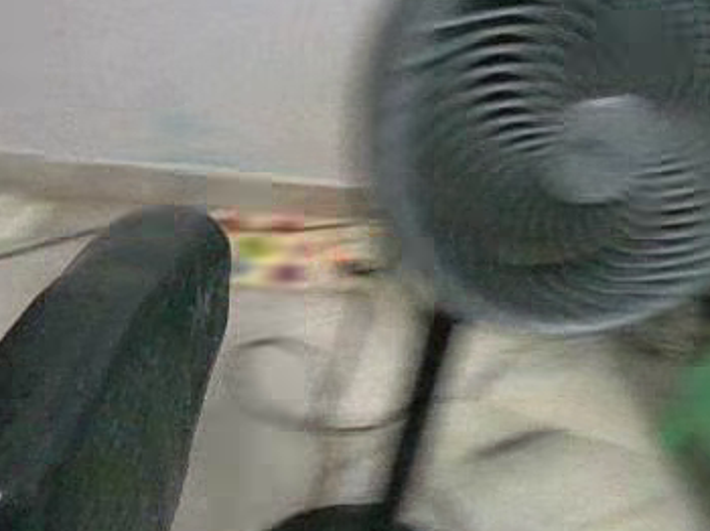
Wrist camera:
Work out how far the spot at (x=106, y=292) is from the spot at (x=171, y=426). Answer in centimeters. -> 1.6
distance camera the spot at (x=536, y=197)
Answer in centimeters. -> 46.9
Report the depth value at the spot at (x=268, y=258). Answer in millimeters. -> 1312
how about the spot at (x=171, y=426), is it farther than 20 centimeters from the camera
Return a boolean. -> False
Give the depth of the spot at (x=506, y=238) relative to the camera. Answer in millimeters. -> 482
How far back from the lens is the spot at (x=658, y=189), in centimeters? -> 47.1
